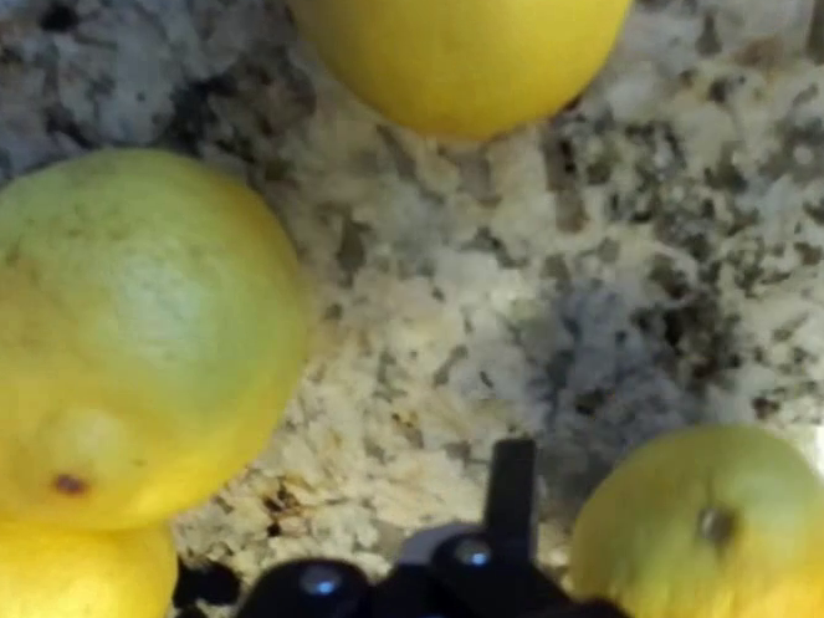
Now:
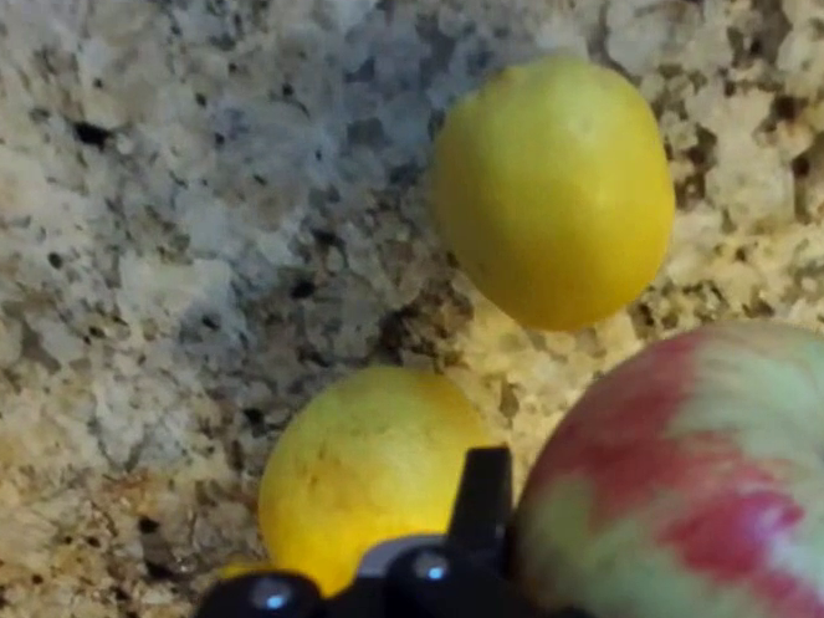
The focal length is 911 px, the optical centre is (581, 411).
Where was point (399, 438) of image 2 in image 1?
[146, 254]
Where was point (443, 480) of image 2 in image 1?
[211, 334]
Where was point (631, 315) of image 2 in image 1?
[546, 153]
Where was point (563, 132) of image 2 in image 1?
out of view
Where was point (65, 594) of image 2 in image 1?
out of view
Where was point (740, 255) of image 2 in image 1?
[716, 92]
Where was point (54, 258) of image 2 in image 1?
out of view
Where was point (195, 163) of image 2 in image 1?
out of view
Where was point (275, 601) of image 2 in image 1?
on the gripper
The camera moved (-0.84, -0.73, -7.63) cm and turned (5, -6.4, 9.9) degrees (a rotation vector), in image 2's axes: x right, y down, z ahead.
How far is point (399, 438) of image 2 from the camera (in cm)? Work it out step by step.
Same point in image 1: (146, 254)
Lens distortion: small
Without the rotation = (146, 254) rotated by (-5, 6.4, -9.9) degrees = (255, 404)
Disparity in x = 255 - 399 = -144 px
Pixels from centre = 255 - 581 = -326 px
Depth = (focal length * move right - pixels from centre * move ahead) / disparity = (911 * (-0.84) - (-326) * (-7.63)) / (-144) = (-765.24 - 2487.38) / (-144) = -3252.62 / (-144) = 22.6 cm
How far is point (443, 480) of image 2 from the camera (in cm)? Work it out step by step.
Same point in image 1: (211, 334)
Lens distortion: small
Without the rotation = (211, 334) rotated by (-5, 6.4, -9.9) degrees = (324, 468)
Disparity in x = 324 - 443 = -119 px
Pixels from centre = 324 - 581 = -257 px
Depth = (focal length * move right - pixels from centre * move ahead) / disparity = (911 * (-0.84) - (-257) * (-7.63)) / (-119) = (-765.24 - 1960.91) / (-119) = -2726.15 / (-119) = 22.9 cm
